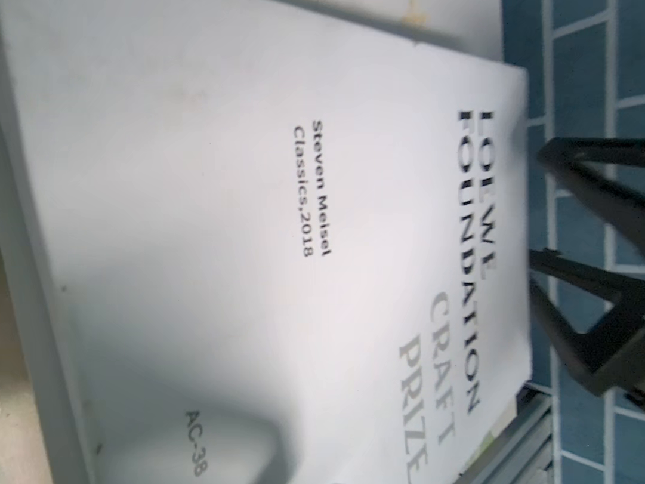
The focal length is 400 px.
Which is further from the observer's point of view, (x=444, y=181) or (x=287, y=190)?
(x=444, y=181)

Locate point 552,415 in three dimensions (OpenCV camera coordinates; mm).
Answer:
(233, 174, 483)

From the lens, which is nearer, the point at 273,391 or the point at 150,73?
the point at 150,73

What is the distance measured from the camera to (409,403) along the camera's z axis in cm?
15.9

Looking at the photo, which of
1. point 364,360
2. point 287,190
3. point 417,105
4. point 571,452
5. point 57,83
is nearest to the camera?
point 57,83

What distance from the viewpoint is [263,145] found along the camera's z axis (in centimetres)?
9.7

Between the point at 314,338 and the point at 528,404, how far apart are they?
1.405ft

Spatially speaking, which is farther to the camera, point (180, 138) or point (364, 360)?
point (364, 360)

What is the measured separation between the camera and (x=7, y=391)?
4.32 inches

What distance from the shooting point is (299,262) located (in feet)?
0.35

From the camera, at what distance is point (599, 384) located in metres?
0.24

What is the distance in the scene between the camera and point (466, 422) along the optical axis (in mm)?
208

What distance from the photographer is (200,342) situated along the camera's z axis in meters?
0.08

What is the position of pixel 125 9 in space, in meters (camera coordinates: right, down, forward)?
(-0.036, -0.040, 0.070)

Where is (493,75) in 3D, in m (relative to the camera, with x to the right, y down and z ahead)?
(0.081, -0.077, 0.236)

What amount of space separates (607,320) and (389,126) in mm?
183

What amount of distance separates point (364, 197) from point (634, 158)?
0.14m

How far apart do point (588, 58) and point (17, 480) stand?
18.87 inches

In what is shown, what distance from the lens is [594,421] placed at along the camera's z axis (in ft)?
1.51

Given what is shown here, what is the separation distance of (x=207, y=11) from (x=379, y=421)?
4.91 inches

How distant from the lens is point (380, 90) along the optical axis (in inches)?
5.54

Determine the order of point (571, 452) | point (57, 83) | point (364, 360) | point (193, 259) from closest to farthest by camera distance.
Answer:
point (57, 83)
point (193, 259)
point (364, 360)
point (571, 452)
